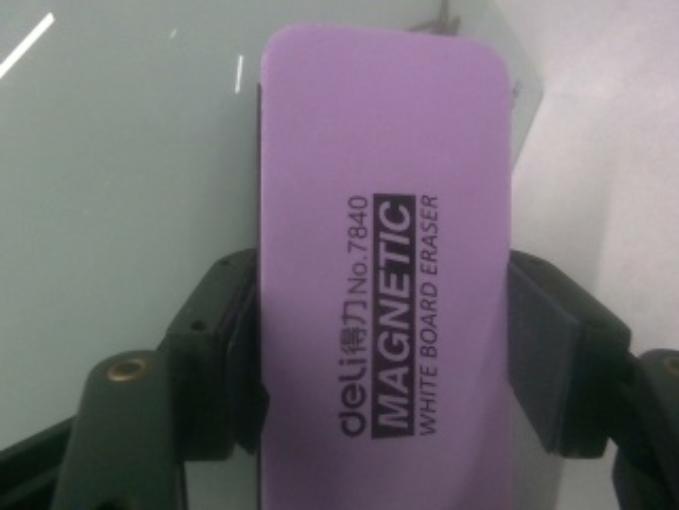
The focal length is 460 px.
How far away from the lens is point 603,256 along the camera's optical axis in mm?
141

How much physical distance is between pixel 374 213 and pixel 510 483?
0.183 ft

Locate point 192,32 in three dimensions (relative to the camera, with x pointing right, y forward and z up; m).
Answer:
(-0.034, 0.105, 0.051)

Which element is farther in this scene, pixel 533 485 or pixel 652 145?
pixel 652 145

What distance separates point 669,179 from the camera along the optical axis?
147 mm

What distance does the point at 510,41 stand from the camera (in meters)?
0.173

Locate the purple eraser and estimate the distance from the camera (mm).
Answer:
(382, 277), 80 mm

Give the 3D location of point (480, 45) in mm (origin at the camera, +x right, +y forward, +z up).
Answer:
(26, 86, 39)

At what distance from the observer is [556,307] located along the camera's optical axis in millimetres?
69

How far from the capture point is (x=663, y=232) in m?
0.138

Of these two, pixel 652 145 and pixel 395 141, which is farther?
pixel 652 145

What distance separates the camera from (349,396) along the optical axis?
0.255 feet

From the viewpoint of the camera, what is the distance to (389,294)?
0.262 ft

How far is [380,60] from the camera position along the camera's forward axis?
0.082 meters

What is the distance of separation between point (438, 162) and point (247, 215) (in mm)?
45

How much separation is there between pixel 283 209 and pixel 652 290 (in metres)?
0.113

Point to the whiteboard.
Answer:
(64, 192)

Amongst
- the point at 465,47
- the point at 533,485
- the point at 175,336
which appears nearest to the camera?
the point at 175,336

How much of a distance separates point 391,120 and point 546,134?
11.7 cm
